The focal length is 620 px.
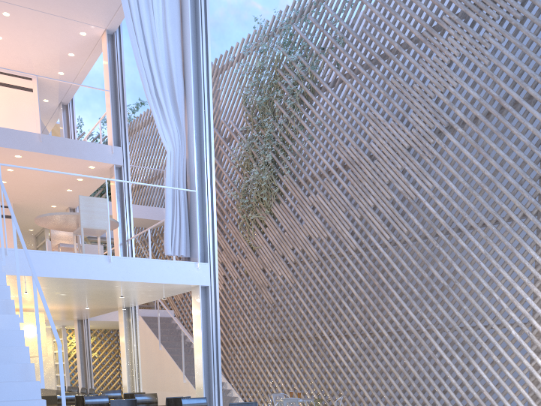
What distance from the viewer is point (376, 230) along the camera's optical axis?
19.3 feet

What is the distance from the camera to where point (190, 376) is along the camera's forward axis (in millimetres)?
7332

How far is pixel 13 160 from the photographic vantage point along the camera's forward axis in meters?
6.48

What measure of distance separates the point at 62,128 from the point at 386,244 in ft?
14.8

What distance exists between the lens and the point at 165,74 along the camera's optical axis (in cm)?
519

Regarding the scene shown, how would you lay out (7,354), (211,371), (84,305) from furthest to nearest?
(84,305) > (211,371) > (7,354)

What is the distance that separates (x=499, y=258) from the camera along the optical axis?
4907mm

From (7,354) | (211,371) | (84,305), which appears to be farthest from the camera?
(84,305)

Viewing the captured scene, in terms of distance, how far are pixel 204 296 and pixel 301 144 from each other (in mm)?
2518

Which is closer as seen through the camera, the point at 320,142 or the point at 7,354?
the point at 7,354

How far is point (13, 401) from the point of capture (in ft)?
9.55

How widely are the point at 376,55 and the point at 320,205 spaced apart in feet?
4.22

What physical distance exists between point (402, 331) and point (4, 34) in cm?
468

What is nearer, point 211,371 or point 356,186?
point 211,371

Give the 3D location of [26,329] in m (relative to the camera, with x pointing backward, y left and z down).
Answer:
(-5.98, 2.33, 1.12)

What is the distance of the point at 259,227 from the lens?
7389 mm

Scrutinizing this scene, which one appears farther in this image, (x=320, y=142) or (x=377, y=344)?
(x=320, y=142)

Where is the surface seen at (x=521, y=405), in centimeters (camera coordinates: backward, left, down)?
(-439, -187, 139)

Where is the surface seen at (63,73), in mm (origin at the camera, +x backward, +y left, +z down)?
(-7769, 2208, -1245)

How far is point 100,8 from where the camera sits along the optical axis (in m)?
6.60

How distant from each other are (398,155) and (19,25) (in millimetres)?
3692

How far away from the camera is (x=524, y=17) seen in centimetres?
518

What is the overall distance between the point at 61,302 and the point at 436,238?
3851 mm
